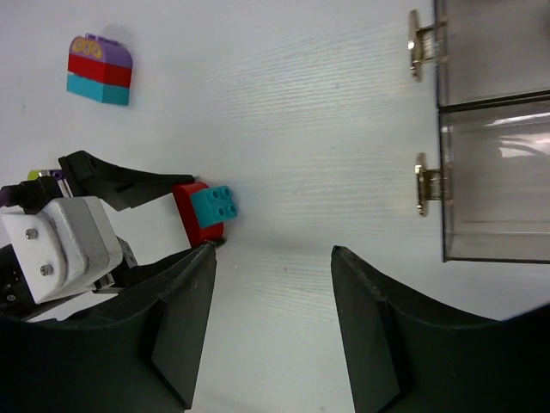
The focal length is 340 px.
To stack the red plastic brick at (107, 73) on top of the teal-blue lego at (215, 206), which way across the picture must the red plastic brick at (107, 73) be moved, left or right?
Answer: right
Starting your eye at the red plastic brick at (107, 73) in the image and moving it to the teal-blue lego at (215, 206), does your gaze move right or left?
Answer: right
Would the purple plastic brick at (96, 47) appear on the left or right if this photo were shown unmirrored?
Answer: left
